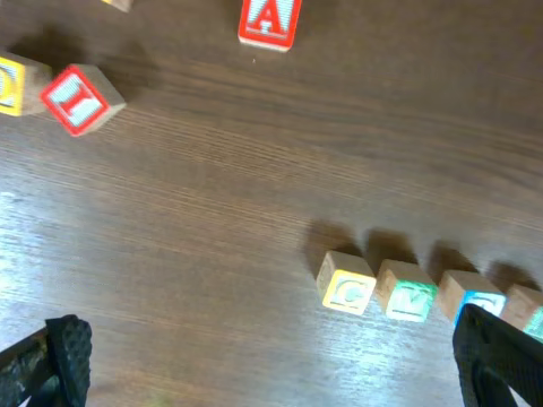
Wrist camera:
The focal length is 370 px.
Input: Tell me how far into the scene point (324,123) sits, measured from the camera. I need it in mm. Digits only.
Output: 246
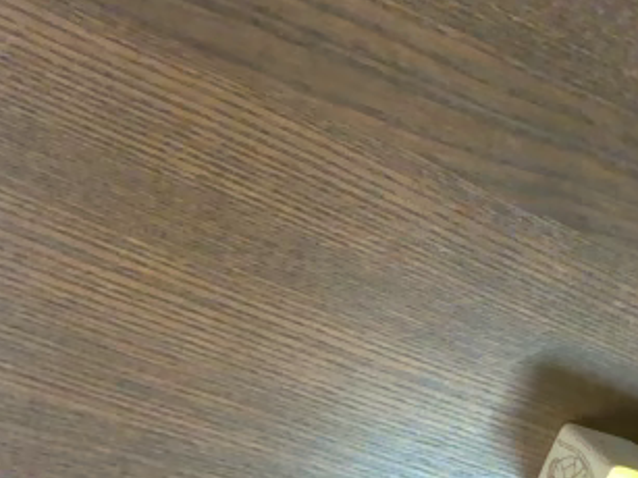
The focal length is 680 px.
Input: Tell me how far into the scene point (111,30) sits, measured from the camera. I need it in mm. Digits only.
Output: 175
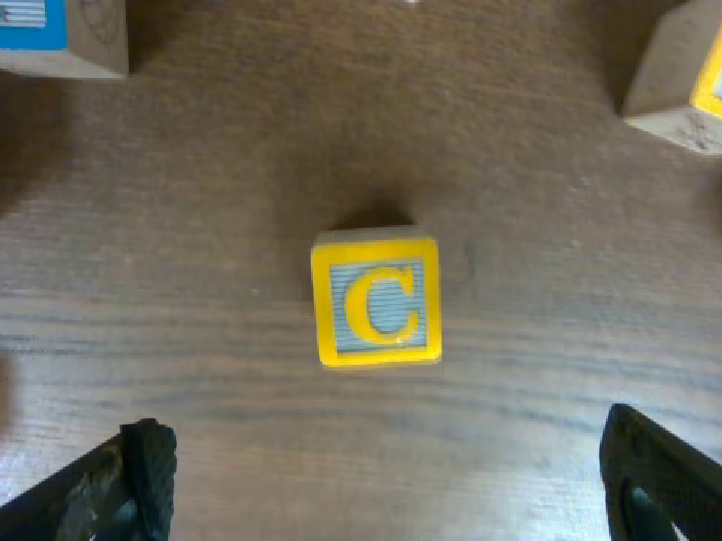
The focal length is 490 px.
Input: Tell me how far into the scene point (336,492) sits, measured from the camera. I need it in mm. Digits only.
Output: 158
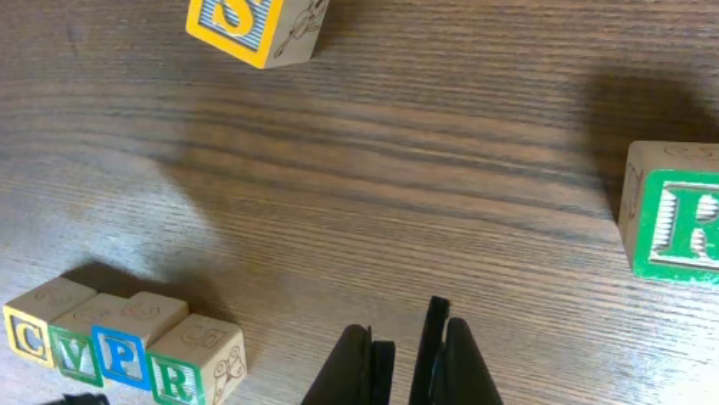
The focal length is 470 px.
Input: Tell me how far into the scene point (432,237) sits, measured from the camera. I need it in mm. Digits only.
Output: 174
